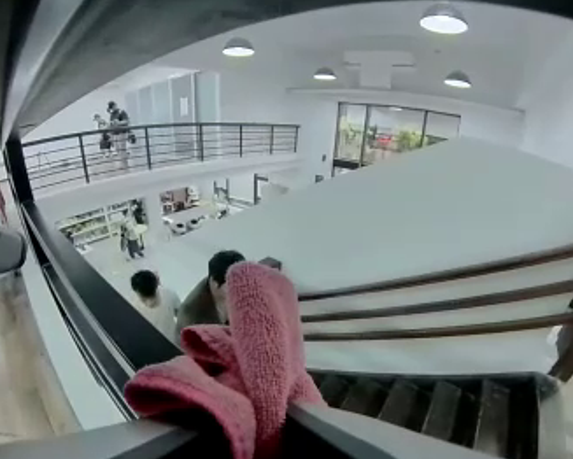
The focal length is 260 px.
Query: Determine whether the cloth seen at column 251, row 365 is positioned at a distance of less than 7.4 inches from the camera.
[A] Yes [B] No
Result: [A]
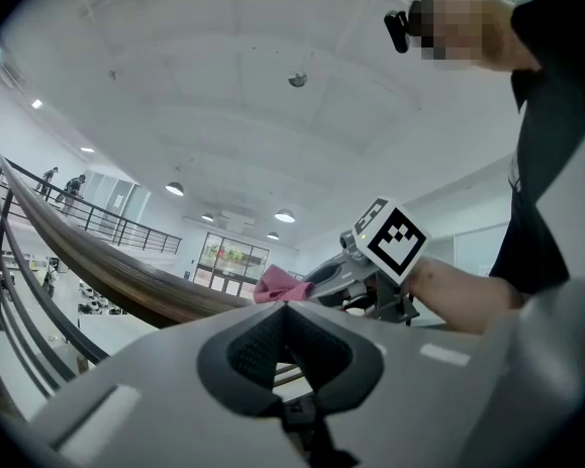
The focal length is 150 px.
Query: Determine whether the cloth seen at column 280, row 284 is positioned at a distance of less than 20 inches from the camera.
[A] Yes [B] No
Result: [A]
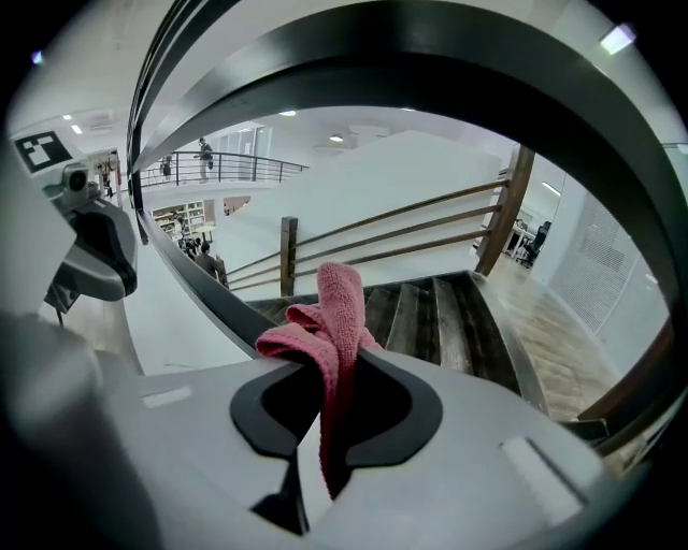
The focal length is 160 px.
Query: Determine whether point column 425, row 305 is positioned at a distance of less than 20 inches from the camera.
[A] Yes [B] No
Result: [B]
